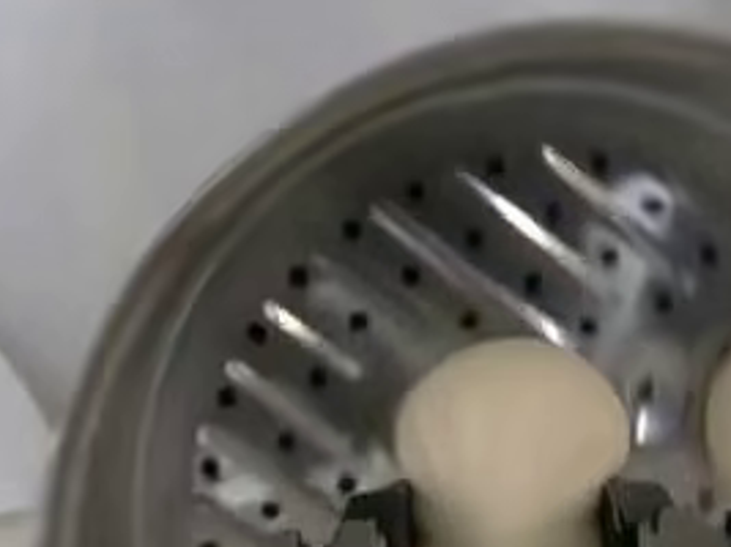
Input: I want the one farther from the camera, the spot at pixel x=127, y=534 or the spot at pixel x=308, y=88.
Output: The spot at pixel x=308, y=88 is further away.
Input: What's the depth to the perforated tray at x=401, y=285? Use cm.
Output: It's about 29.9 centimeters away.
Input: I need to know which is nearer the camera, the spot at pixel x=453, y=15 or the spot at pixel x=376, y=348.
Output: Going with the spot at pixel x=376, y=348.
